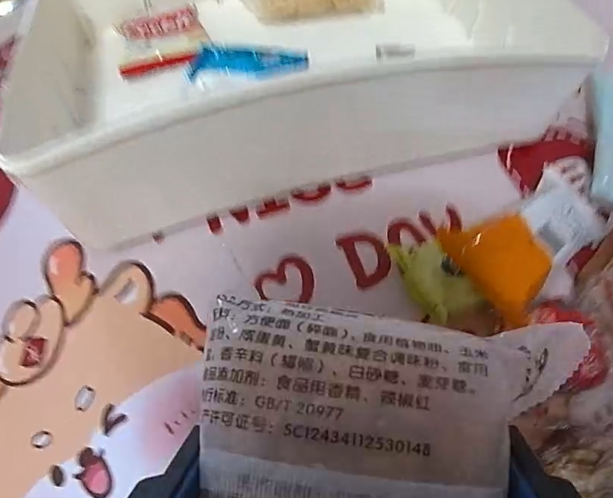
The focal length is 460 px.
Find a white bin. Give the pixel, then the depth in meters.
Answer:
[321,109], 0.194 meters

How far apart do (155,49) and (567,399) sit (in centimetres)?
34.2

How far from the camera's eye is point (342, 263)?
0.230 m

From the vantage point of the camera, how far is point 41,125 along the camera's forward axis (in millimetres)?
210

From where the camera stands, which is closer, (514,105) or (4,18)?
(514,105)

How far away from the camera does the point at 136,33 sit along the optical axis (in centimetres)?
31.0

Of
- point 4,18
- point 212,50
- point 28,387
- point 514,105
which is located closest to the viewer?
point 28,387

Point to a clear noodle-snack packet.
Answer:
[351,408]

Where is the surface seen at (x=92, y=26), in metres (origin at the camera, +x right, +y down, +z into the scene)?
(-0.182, -0.192, 0.328)

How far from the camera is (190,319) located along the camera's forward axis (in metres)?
0.216

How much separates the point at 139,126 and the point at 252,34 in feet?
0.664

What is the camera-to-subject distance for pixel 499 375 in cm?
9.5

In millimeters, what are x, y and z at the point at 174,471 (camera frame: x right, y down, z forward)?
(-29, 46, 88)

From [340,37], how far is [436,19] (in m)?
0.092

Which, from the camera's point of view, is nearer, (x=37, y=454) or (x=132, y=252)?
(x=37, y=454)

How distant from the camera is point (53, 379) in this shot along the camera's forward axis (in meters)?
0.200

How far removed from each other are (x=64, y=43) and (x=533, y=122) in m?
0.315

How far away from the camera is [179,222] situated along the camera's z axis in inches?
9.31

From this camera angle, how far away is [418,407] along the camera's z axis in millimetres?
92
